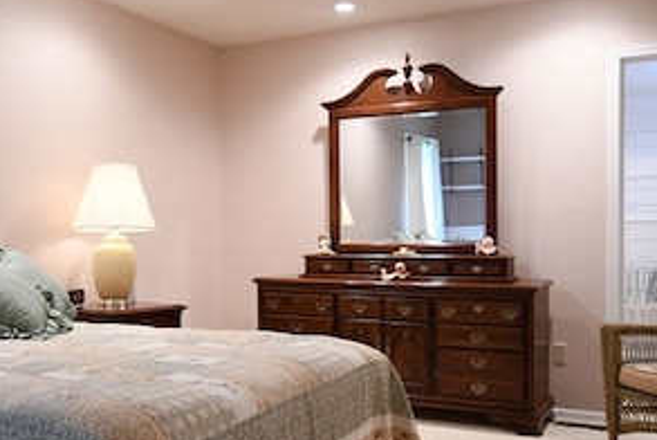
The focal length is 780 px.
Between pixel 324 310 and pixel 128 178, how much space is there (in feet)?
4.39

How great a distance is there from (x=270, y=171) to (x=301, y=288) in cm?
104

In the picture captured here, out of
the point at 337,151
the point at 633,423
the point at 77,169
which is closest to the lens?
the point at 633,423

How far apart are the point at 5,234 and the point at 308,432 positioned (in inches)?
87.0

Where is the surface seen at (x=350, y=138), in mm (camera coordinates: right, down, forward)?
(133, -510, 4929)

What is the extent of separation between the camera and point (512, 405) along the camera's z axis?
13.1ft

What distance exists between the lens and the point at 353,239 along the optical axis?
16.1 ft

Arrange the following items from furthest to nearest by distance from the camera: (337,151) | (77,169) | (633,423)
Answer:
(337,151), (77,169), (633,423)

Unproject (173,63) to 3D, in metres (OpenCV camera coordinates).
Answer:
(-1.00, -1.00, 4.98)

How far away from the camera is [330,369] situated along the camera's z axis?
94.3 inches

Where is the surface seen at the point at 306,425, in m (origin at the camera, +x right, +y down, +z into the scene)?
(-0.07, 0.58, 2.17)

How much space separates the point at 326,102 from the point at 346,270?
111 cm

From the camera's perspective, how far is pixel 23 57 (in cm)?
382

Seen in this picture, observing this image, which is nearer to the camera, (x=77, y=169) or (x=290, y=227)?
(x=77, y=169)

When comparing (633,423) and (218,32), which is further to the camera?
(218,32)

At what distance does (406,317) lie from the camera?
425 cm

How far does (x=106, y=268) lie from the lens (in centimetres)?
384

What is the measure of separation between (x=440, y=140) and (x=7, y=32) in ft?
8.09

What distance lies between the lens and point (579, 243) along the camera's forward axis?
4.41 metres

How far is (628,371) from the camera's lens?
351 centimetres

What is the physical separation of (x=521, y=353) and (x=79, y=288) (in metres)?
2.35

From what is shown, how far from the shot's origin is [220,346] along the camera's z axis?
253 centimetres

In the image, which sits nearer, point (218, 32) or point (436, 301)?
point (436, 301)
